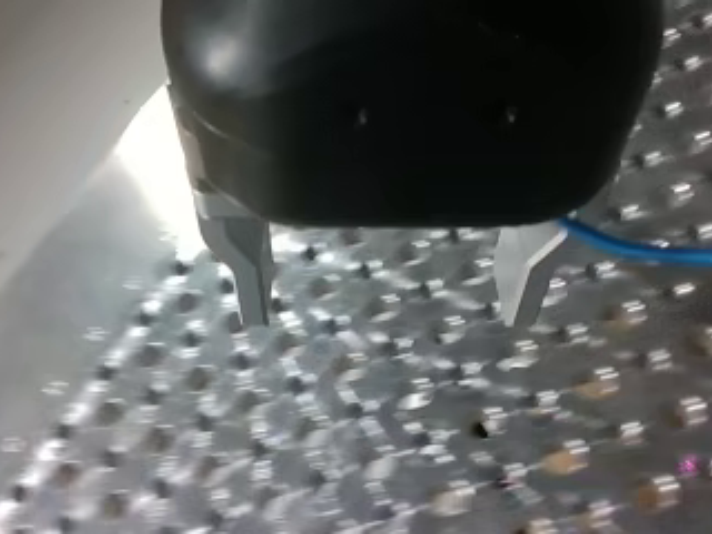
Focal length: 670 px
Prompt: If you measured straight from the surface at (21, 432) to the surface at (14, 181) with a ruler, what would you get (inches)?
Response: 4.4 in.

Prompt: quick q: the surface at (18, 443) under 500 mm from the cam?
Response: Yes.

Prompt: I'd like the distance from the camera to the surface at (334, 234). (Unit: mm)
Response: 214 mm.

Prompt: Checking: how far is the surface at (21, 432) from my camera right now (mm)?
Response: 201 mm.

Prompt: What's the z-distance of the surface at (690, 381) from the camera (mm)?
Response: 164 mm.

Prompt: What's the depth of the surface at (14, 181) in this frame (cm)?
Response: 26.6 cm.

